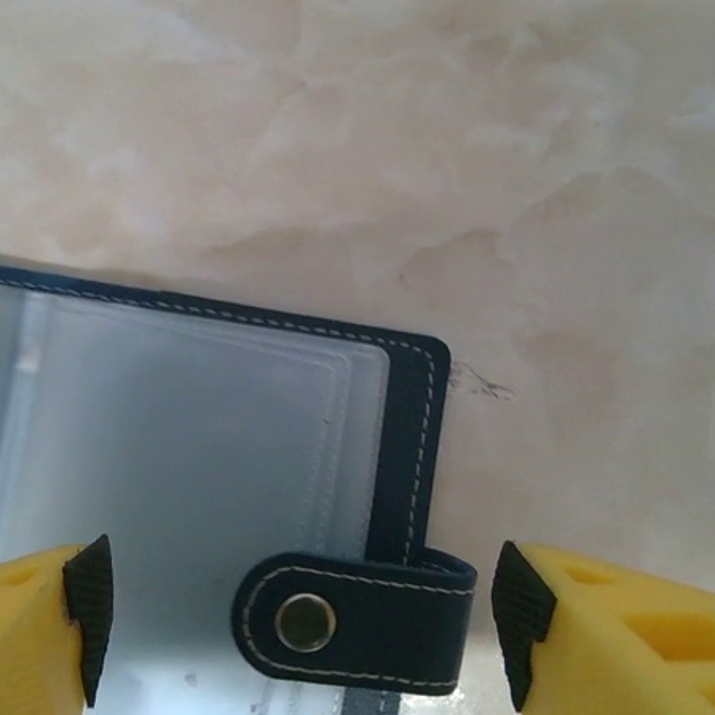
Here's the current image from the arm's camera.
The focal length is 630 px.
Q1. Pushing it toward the image centre, which direction does the card holder seen at (x=246, y=447) go: left or right?
A1. Right.

Q2. Where would the card holder seen at (x=246, y=447) land, bottom or top, once the image is given a quarter-turn counterclockwise?
A2. Bottom.

